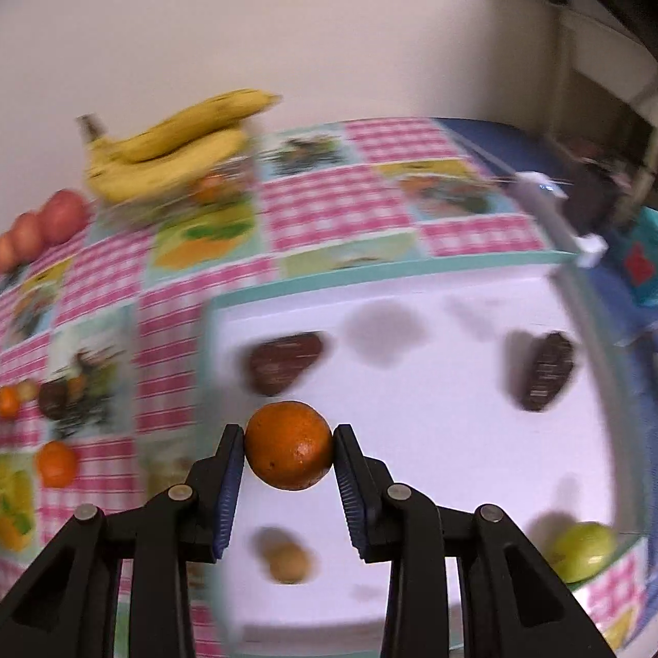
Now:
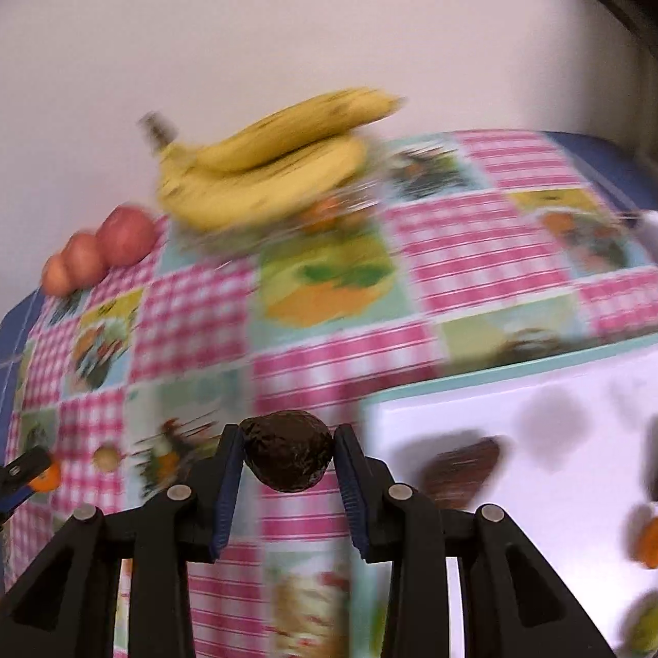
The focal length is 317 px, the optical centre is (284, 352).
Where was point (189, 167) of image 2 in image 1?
[112, 157]
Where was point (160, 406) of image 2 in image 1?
[74, 340]
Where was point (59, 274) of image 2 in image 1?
[6, 250]
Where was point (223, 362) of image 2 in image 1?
[121, 301]
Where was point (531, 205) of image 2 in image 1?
[395, 172]
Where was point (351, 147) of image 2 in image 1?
[231, 136]
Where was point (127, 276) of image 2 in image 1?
[61, 249]
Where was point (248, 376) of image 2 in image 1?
[137, 308]
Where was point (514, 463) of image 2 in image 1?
[337, 356]
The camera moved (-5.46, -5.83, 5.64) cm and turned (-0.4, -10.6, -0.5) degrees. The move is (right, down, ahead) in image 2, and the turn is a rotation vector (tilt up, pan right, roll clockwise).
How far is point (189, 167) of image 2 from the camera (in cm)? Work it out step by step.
In image 1: (112, 157)
Lens distortion: too large to triangulate
Depth by eye ≈ 22.7 cm
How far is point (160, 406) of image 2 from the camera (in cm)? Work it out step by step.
In image 1: (74, 340)
Lens distortion: too large to triangulate
Depth by eye ≈ 23.7 cm
